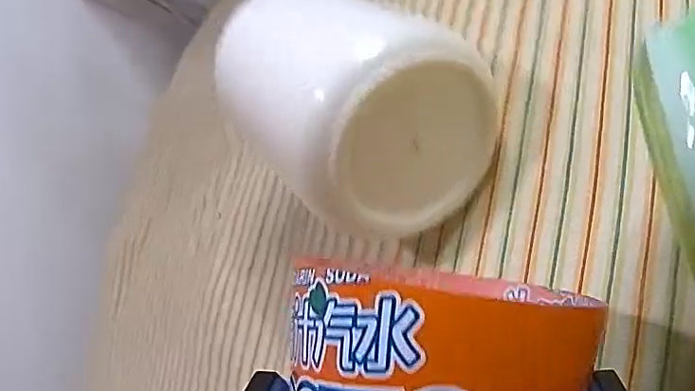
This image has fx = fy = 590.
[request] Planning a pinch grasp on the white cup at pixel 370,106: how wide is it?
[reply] ~6.1 centimeters
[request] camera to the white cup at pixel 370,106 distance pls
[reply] ~14.8 centimeters
